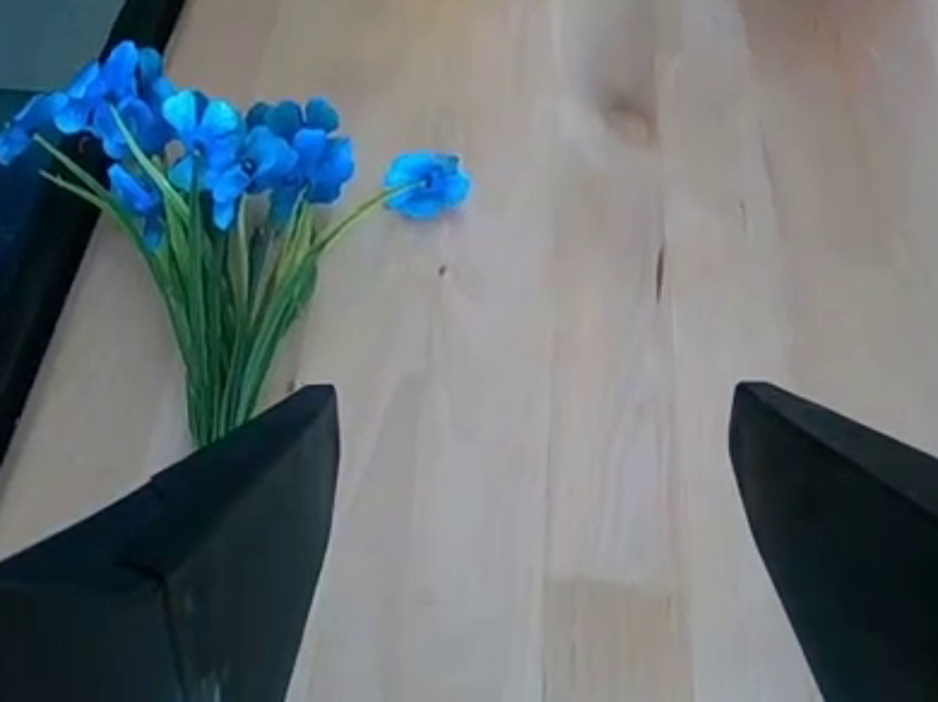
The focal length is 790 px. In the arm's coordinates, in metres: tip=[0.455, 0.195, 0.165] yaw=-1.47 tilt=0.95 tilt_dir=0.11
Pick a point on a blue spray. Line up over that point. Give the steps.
Blue spray: at (208, 152)
Going straight down, the gripper lands at: (486, 643)
Offset right in the picture ~ -0.104 m
Offset up in the picture ~ 0.161 m
Picture right, in the arm's axes = (cos(yaw), sin(yaw)) = (cos(-1.47), sin(-1.47)) = (0.101, -0.995)
Picture up, in the arm's axes = (-sin(yaw), cos(yaw)) = (0.995, 0.101)
Move = offset right * picture right + offset up * picture up = -0.104 * (0.101, -0.995) + 0.161 * (0.995, 0.101) = (0.150, 0.120) m
Target = tip + move = (0.455, 0.195) + (0.150, 0.120) = (0.605, 0.315) m
Length of the move = sqrt(0.150**2 + 0.120**2) = 0.192 m
Lined up to begin with (within 0.02 m)? 0.192 >= 0.02, so no
